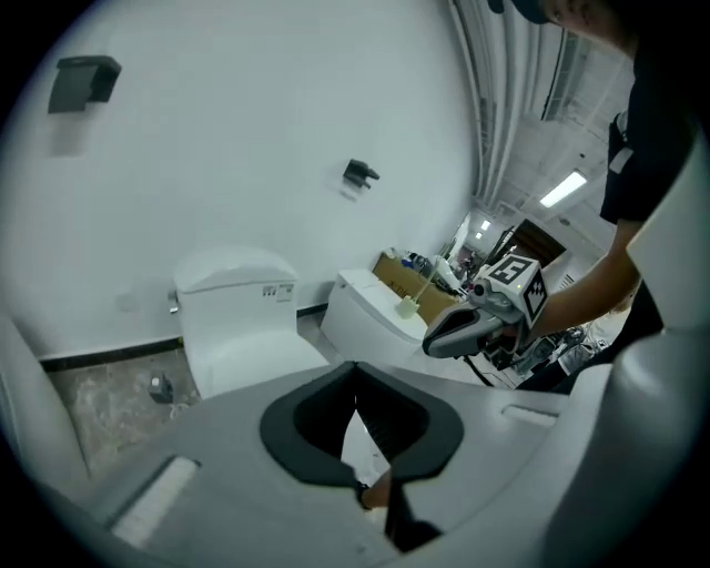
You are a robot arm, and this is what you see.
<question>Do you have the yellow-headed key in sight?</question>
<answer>no</answer>
